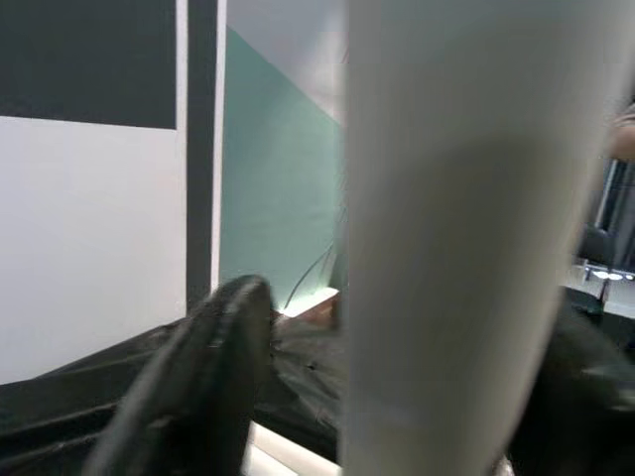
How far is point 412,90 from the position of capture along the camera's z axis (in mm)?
58

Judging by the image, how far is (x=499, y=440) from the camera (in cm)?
6.6

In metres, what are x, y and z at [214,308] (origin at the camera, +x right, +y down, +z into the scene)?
(-0.022, 0.014, 0.079)

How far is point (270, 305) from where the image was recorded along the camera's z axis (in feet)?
0.323

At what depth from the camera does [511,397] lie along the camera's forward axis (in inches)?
2.52

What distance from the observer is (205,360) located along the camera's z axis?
66 mm

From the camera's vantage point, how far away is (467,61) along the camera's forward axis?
0.056 meters

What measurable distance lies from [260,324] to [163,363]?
0.026 metres

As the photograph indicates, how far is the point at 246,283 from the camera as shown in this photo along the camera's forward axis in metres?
0.092

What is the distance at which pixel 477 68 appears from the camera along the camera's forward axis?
56 mm

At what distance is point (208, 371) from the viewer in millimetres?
65

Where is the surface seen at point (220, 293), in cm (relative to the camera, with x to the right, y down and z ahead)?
(-2.2, 1.2, 8.7)

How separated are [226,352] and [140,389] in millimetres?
15

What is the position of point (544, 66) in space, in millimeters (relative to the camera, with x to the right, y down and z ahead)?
(31, -24, 56)
